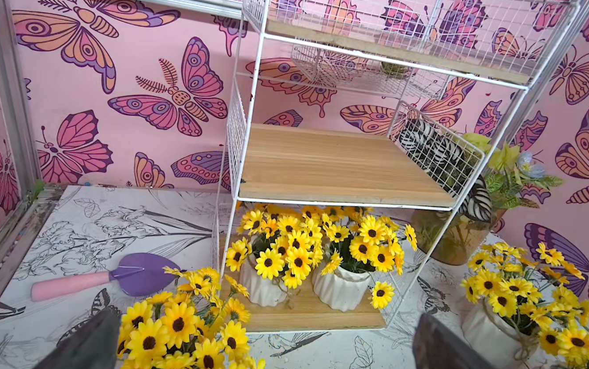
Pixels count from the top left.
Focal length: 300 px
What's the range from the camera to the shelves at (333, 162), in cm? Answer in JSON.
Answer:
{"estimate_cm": 43.2}
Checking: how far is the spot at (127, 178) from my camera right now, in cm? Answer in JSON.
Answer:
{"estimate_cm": 68.3}
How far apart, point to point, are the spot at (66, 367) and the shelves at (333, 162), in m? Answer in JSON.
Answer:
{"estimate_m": 0.388}
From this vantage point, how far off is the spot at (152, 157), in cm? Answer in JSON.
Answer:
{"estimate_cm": 67.3}
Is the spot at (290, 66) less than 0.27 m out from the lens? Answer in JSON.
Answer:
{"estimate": false}
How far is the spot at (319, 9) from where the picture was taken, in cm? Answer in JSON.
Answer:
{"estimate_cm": 60.6}
